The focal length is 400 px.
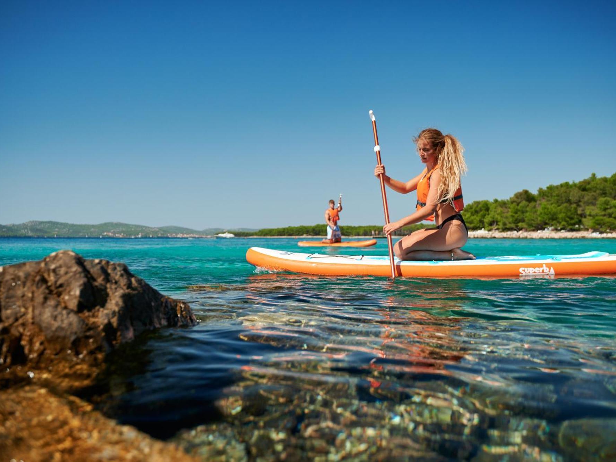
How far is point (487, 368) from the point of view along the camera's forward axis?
8.29ft

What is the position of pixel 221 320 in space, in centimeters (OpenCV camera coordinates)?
(-86, 90, 405)

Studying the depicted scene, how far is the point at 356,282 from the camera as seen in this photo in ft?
24.4

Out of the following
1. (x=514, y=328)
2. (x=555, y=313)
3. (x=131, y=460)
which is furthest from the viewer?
(x=555, y=313)

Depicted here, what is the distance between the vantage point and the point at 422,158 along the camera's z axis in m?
7.37

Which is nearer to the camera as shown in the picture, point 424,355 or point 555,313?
point 424,355

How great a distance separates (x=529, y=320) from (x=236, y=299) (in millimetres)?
3617

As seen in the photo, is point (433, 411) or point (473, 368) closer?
point (433, 411)

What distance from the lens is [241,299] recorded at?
5567 mm

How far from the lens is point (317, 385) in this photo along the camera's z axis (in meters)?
2.26

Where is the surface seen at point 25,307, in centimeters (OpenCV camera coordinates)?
(-193, 52, 281)

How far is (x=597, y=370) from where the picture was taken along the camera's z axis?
2487 mm

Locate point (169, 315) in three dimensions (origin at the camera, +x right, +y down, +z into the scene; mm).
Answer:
(-1260, 768, 3673)

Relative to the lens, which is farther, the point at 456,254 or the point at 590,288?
the point at 456,254

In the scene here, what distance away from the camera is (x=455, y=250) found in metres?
8.05

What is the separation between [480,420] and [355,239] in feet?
226

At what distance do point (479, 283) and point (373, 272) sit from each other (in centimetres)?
207

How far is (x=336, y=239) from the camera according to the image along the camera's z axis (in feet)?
83.0

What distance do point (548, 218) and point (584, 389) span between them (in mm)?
86553

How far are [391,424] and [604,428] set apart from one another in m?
0.96

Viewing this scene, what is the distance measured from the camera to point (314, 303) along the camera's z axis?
203 inches

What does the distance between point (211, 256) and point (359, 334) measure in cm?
1645

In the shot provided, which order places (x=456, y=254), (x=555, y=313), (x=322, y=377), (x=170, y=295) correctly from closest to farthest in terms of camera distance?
(x=322, y=377)
(x=555, y=313)
(x=170, y=295)
(x=456, y=254)
